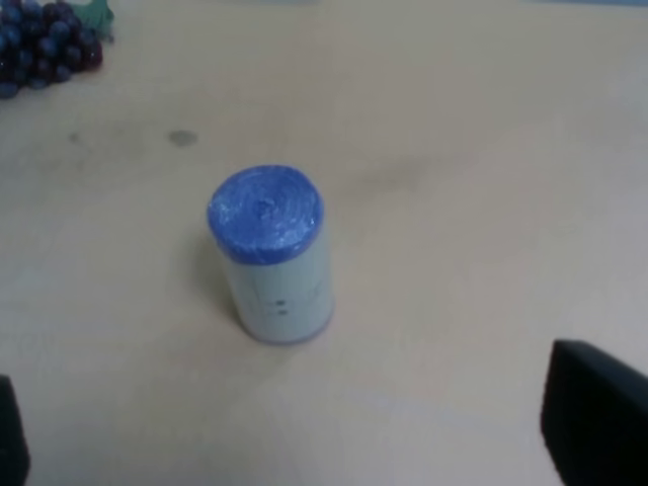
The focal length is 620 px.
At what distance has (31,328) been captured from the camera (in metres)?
0.428

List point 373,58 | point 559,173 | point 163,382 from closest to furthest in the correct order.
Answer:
point 163,382 → point 559,173 → point 373,58

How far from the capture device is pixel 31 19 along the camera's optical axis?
552 millimetres

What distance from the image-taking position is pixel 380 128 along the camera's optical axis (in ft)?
1.727

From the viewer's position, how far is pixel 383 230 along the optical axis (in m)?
0.466

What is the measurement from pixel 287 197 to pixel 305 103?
230 millimetres

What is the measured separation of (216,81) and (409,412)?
348 mm

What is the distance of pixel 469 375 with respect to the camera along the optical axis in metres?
0.399

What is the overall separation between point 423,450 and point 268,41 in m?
0.407

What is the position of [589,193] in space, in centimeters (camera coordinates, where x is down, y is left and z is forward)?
(-4.8, -19.9, 48.0)

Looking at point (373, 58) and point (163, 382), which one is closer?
point (163, 382)

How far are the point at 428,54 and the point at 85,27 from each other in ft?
1.031

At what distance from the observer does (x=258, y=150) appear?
0.516m

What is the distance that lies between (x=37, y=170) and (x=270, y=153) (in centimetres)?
18.9

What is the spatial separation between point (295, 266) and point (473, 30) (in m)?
0.371

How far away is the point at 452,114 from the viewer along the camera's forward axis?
0.532 metres

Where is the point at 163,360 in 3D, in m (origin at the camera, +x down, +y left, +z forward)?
(0.069, 0.110, 0.412)

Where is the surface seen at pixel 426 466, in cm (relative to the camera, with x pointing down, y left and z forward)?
(12.4, -5.7, 36.8)

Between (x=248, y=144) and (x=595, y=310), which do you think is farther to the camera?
(x=248, y=144)

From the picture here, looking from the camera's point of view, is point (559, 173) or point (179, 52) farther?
point (179, 52)

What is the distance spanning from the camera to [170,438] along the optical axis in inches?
15.05

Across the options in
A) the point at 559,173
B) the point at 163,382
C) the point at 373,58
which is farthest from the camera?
the point at 373,58

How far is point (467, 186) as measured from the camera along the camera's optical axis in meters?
0.487
